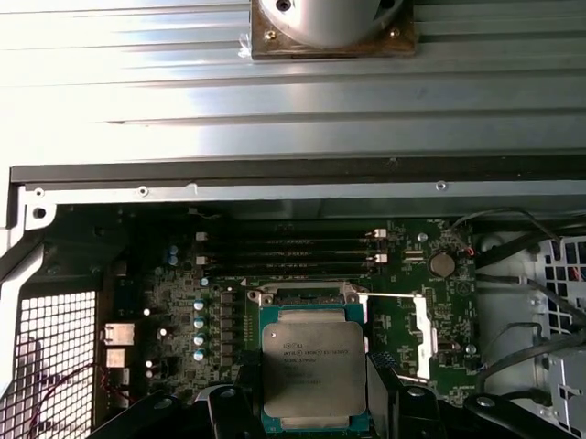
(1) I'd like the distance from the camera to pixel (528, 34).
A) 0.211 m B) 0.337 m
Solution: B)
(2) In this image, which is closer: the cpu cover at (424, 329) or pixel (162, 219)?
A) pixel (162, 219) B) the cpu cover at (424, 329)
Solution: B)
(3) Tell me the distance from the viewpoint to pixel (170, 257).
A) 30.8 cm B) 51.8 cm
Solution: A)
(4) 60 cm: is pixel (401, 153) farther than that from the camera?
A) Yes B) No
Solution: B)
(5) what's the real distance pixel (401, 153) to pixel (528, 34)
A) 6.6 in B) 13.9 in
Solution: A)
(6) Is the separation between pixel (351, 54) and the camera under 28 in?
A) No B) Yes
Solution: B)
